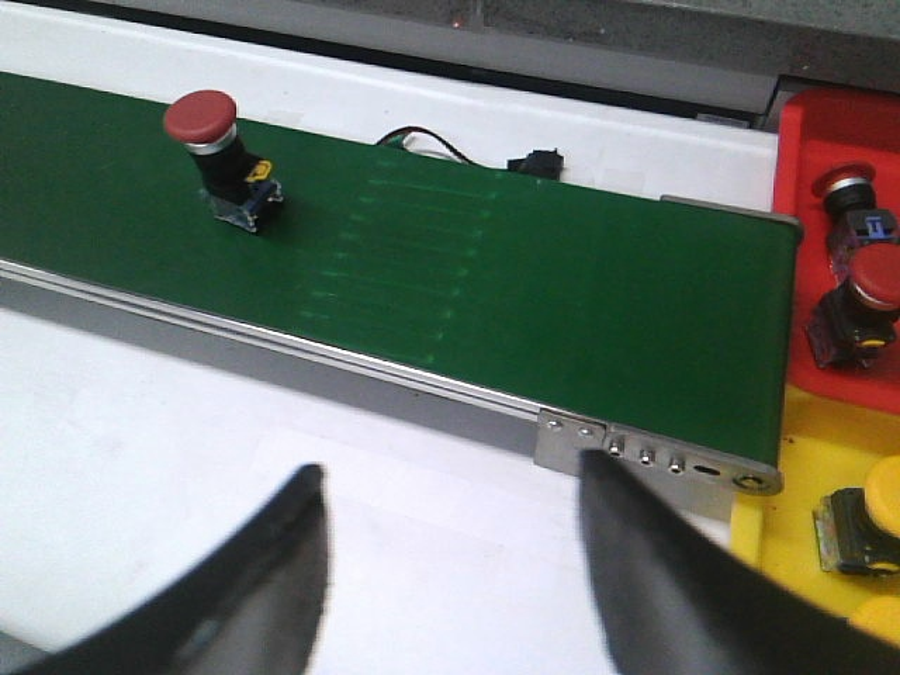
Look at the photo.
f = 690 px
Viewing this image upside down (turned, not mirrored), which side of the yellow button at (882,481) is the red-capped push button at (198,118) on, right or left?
Right.
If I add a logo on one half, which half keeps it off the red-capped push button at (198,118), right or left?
Right.
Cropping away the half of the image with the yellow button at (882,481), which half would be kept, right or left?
Left.
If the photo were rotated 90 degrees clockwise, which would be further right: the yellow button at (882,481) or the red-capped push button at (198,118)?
The red-capped push button.
